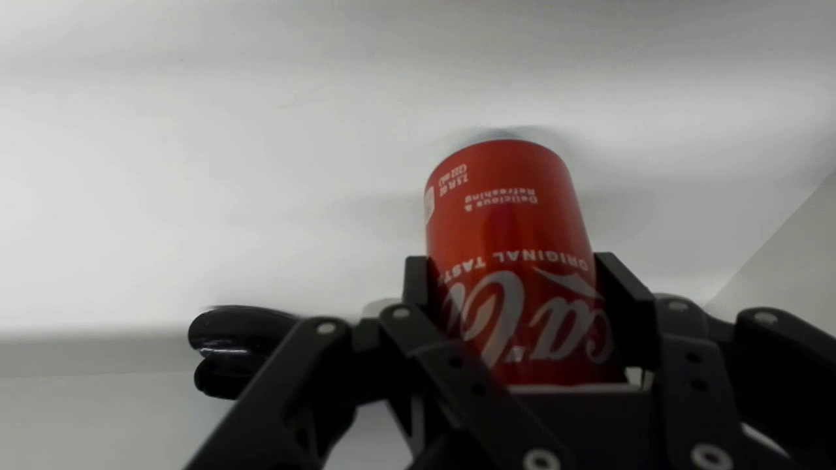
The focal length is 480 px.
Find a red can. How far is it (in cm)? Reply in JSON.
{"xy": [518, 301], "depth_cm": 12.9}
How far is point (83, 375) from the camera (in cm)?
40.7
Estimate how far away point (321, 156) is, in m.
0.197
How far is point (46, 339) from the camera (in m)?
0.349
